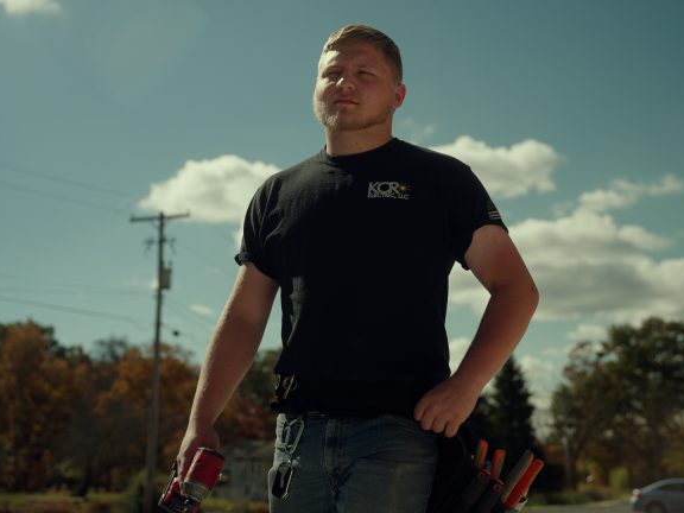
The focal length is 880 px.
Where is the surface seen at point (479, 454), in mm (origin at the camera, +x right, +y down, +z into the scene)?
(382, 550, 2436)

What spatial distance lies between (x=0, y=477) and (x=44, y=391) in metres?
6.36

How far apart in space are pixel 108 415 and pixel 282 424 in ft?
182

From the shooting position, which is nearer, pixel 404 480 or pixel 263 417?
pixel 404 480

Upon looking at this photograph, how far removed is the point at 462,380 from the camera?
91.2 inches

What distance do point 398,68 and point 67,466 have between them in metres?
62.8

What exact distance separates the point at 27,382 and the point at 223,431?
535 inches

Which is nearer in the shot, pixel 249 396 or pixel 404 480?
pixel 404 480

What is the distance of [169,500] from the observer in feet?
8.61

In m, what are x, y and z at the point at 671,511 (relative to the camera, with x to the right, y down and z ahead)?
(12.69, 9.81, 33.43)

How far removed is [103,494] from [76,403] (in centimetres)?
663

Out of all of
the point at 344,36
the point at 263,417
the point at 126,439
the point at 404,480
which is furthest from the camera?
the point at 263,417

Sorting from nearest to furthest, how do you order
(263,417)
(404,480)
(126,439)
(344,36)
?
(404,480) < (344,36) < (126,439) < (263,417)

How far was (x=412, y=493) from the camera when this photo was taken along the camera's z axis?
7.72 feet

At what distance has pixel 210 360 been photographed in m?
2.88

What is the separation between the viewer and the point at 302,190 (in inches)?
108

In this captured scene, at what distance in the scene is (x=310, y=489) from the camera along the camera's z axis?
94.5 inches

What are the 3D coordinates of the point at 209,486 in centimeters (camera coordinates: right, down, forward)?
(-39, 67, 259)

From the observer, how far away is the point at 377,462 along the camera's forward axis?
91.4 inches

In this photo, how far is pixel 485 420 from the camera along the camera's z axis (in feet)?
176

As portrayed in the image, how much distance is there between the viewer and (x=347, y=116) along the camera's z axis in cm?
271

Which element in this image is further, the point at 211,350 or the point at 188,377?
the point at 188,377

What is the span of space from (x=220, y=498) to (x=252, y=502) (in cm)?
1099
